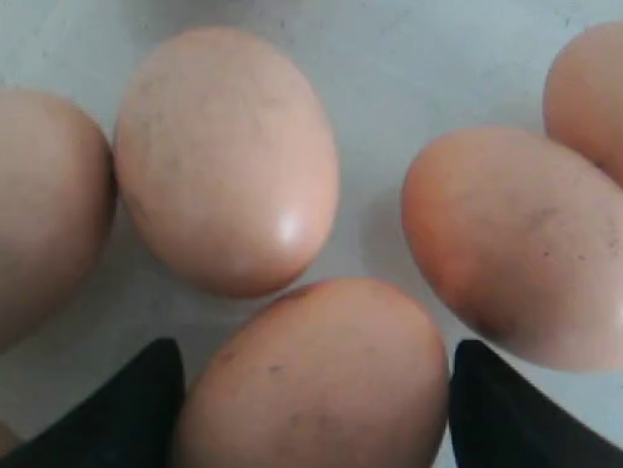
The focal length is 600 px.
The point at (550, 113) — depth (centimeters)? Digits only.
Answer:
14.0
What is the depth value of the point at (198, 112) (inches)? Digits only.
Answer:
4.0
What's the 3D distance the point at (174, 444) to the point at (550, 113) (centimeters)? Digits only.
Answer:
10.7
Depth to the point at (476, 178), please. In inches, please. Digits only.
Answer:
4.5
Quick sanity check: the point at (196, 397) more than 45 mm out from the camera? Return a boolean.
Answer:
True
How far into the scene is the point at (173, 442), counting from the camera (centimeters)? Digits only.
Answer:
10.0
